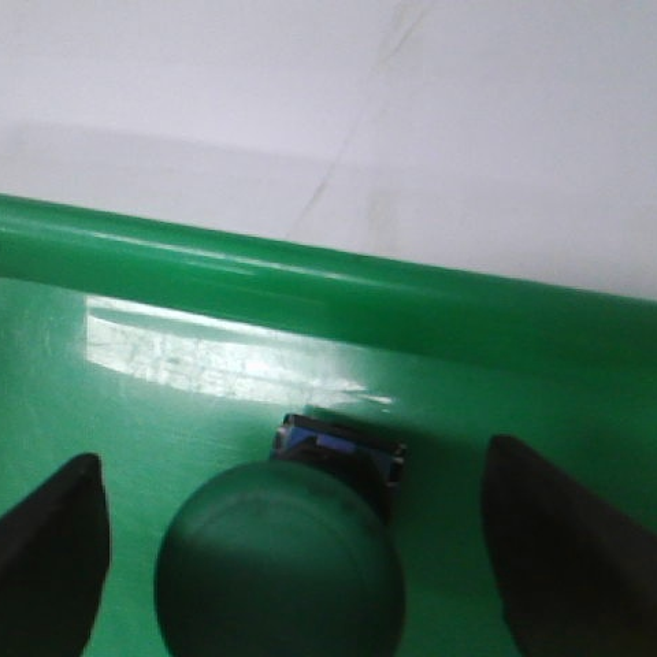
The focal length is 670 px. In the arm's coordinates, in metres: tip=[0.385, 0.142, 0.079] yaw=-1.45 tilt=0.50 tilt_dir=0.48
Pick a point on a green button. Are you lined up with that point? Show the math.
Green button: pixel (278, 564)
Spot straight below the gripper: (304, 497)
Gap right in the picture: about -0.001 m
Gap up in the picture: about -0.007 m
Picture right, in the arm's axes = (cos(yaw), sin(yaw)) = (cos(-1.45), sin(-1.45)) = (0.121, -0.993)
Picture up, in the arm's axes = (-sin(yaw), cos(yaw)) = (0.993, 0.121)
Move = gap right * picture right + gap up * picture up = -0.001 * (0.121, -0.993) + (-0.007) * (0.993, 0.121) = (-0.007, 0.000) m
Goal = tip + move = (0.385, 0.142) + (-0.007, 0.000) = (0.378, 0.142) m
Distance to move = sqrt((-0.007)^2 + 0.000^2) = 0.007 m
Lined up (within 0.02 m)? 0.007 < 0.02, so yes
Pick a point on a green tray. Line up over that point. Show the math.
Green tray: pixel (152, 345)
Spot straight below the gripper: (304, 497)
Gap right in the picture: about -0.054 m
Gap up in the picture: about 0.031 m
Picture right, in the arm's axes = (cos(yaw), sin(yaw)) = (cos(-1.45), sin(-1.45)) = (0.121, -0.993)
Picture up, in the arm's axes = (-sin(yaw), cos(yaw)) = (0.993, 0.121)
Move = gap right * picture right + gap up * picture up = -0.054 * (0.121, -0.993) + 0.031 * (0.993, 0.121) = (0.024, 0.057) m
Goal = tip + move = (0.385, 0.142) + (0.024, 0.057) = (0.409, 0.199) m
Distance to move = sqrt(0.024^2 + 0.057^2) = 0.062 m
Already lined up (within 0.02 m)? 0.062 >= 0.02, so no
